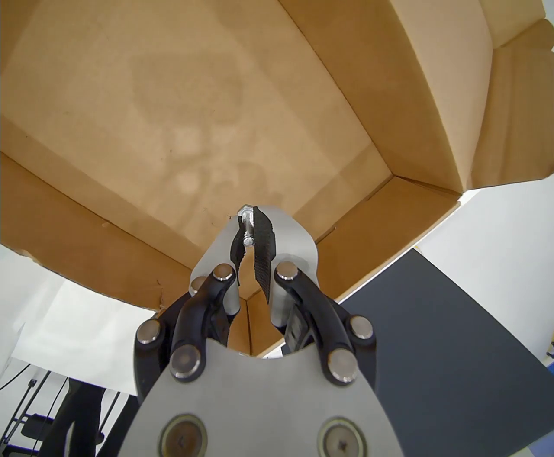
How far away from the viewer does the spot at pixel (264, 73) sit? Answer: Estimated at 0.142 meters.
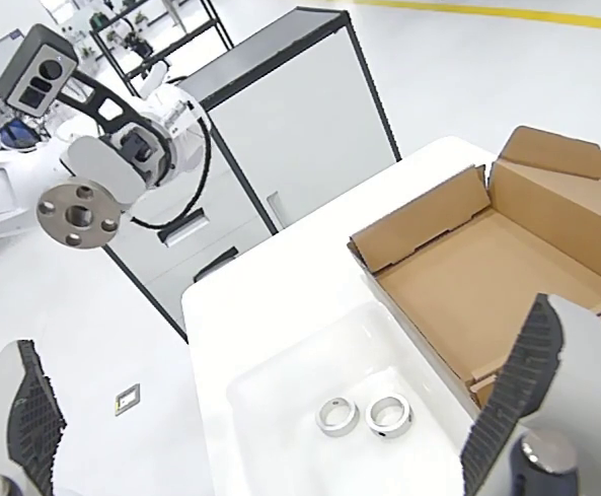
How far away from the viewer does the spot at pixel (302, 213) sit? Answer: Estimated at 1.201 meters.
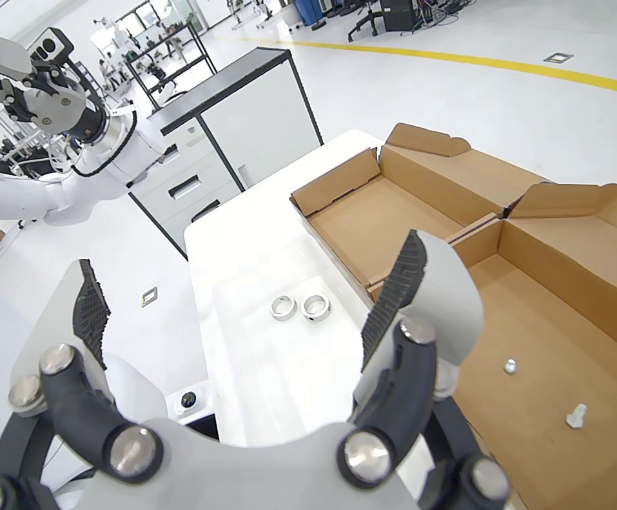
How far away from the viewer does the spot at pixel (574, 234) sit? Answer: Estimated at 0.461 meters.
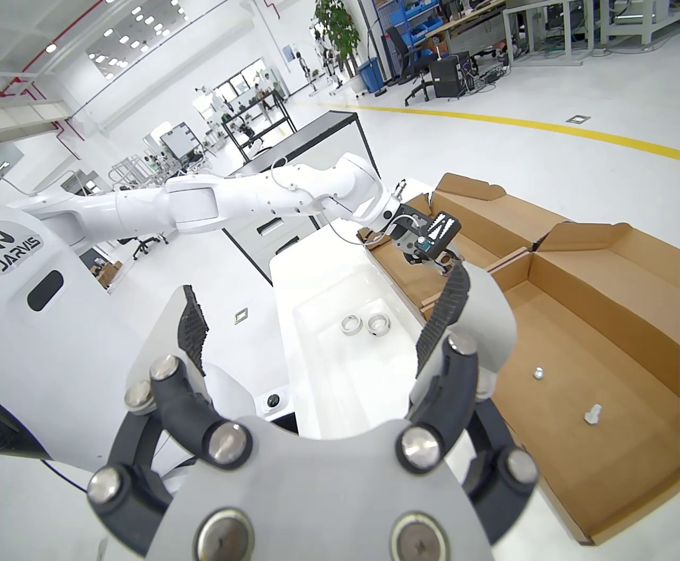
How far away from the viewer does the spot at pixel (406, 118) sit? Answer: Estimated at 3.221 meters.
